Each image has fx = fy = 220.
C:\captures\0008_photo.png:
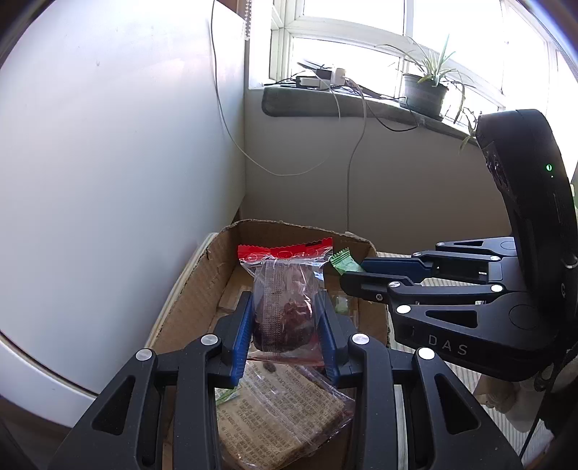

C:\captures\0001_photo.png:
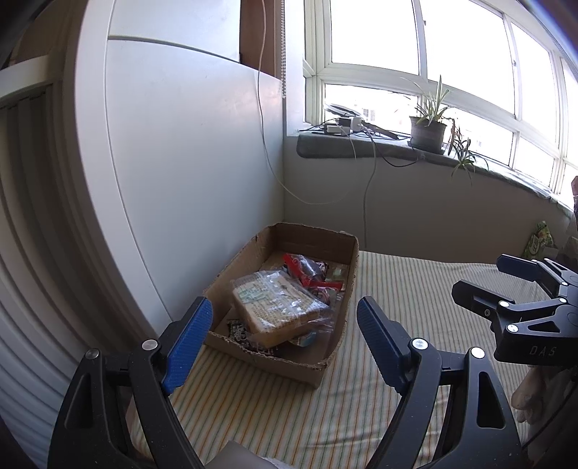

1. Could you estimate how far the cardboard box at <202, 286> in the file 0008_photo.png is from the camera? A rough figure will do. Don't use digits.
two hundred three millimetres
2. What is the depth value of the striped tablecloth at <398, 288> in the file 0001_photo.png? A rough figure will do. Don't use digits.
three hundred forty-eight millimetres
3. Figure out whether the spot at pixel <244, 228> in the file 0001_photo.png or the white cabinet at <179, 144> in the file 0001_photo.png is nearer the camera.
the white cabinet at <179, 144> in the file 0001_photo.png
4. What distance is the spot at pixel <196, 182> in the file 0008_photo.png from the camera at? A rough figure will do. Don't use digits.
three hundred thirty-four millimetres
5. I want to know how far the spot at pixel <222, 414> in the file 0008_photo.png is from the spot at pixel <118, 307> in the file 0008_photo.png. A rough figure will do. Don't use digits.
one hundred forty-seven millimetres
